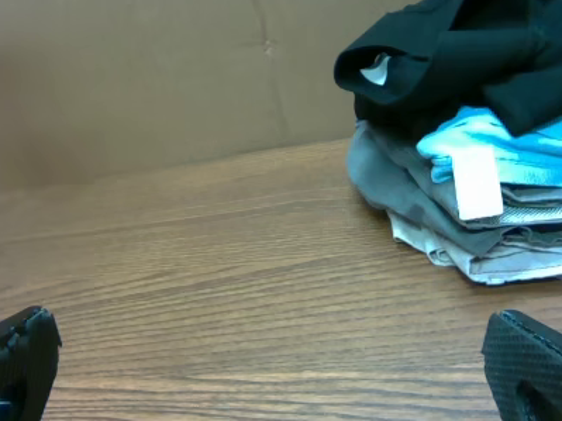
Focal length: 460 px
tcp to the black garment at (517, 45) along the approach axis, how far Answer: Approximately 9.8 inches
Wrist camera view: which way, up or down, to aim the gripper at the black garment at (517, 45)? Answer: Up
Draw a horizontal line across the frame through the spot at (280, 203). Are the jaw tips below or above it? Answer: Below
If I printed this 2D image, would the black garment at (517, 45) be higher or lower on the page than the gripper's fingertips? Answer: Higher
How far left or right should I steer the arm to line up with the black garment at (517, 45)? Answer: 6.7 inches to the right
